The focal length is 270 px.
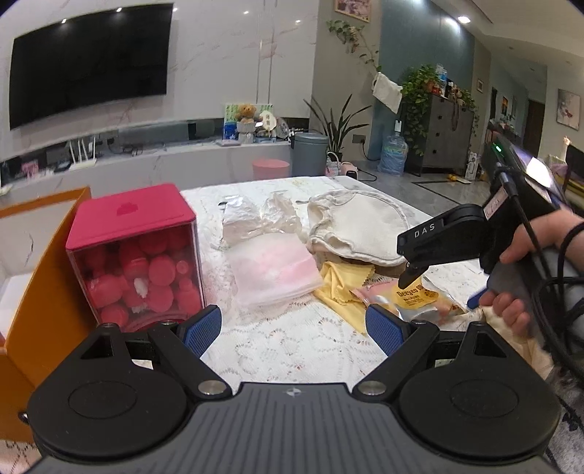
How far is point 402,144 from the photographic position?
2386mm

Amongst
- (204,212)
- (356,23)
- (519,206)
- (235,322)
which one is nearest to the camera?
(519,206)

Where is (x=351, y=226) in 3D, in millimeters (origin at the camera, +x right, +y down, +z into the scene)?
(82, -24, 365)

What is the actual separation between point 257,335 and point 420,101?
2.87 metres

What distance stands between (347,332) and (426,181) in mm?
2705

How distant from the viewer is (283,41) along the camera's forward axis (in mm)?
1647

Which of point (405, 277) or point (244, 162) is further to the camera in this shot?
point (244, 162)

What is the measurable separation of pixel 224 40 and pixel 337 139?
3.931ft

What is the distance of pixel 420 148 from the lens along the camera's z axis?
2512 millimetres

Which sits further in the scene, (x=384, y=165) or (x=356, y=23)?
(x=384, y=165)

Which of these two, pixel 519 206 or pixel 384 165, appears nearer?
pixel 519 206

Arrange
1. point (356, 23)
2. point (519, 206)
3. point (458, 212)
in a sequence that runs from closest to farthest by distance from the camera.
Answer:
point (519, 206)
point (458, 212)
point (356, 23)

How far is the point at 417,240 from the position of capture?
214mm

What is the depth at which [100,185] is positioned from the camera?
132.4cm

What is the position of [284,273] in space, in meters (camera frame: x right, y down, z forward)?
(-0.009, 0.033, 0.303)

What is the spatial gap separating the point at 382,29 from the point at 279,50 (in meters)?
1.19

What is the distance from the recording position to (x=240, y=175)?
5.849ft

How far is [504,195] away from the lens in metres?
0.15

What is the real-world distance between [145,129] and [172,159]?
0.37 m

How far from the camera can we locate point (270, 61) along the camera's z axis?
168.9 cm

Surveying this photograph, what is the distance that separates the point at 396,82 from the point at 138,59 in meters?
2.38

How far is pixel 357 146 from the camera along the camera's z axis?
2.48 metres

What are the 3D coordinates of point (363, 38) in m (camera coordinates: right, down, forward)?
(0.658, -1.884, 1.900)
